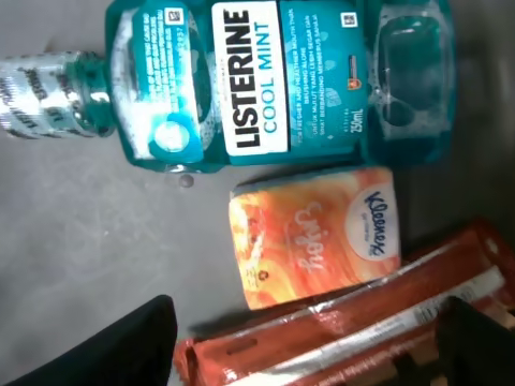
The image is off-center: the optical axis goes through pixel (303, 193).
Q: the fingertips are the origin. camera axes are x forward, y left, z up. where is the tissue pack, in mm?
A: (57, -7, 15)
Q: where's the red packet relative to the fingertips? xyz in mm, axes x forward, y left, z up
A: (67, -30, -21)
Q: Could you estimate how far the mouthwash bottle is from the gripper's fingertips in each direction? Please give signed x, y, z in mm, where the axes are x forward, y left, z up.
A: (31, 8, 75)
